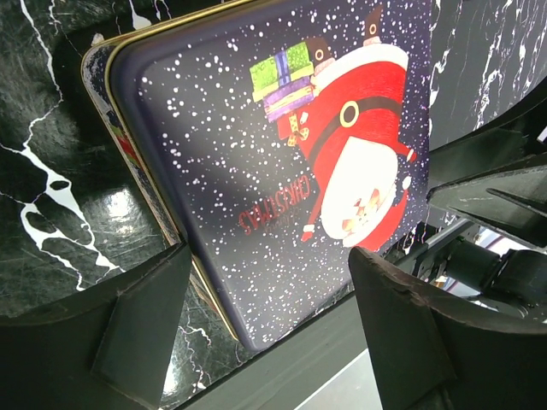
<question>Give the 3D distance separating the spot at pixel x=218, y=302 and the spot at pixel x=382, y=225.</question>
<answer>11.6 cm.</answer>
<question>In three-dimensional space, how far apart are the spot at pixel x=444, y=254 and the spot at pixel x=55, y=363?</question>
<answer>53.0 cm.</answer>
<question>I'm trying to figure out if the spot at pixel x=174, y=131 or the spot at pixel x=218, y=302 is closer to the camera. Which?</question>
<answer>The spot at pixel x=174, y=131.</answer>
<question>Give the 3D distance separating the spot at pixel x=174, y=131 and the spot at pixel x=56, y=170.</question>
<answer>7.5 cm.</answer>
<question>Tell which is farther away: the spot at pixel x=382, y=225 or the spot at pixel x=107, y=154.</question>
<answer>The spot at pixel x=382, y=225.</answer>
